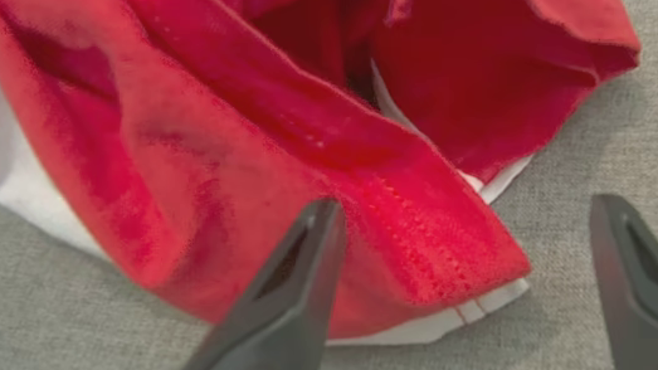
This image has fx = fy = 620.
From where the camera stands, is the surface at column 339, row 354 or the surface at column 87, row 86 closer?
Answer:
the surface at column 87, row 86
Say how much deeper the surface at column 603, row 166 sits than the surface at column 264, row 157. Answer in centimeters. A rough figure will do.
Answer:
4 cm
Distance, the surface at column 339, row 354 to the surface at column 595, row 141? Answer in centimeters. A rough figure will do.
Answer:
9 cm
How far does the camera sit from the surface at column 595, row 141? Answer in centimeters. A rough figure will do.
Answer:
16 cm
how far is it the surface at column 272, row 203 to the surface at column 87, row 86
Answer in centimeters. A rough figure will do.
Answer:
4 cm
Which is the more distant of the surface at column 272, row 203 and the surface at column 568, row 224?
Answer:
the surface at column 568, row 224
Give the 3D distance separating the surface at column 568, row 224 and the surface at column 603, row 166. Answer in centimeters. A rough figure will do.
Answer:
2 cm
